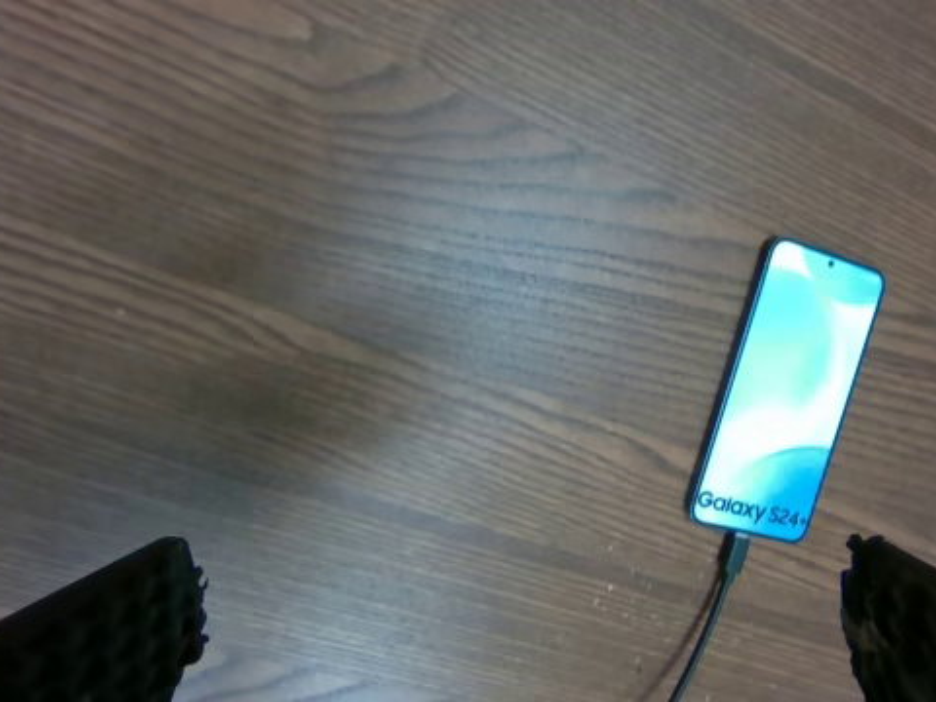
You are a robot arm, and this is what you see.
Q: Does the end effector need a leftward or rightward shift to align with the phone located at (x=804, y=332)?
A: Right
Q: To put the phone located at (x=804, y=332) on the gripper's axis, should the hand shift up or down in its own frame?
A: Down
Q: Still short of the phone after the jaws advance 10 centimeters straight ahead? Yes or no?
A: Yes
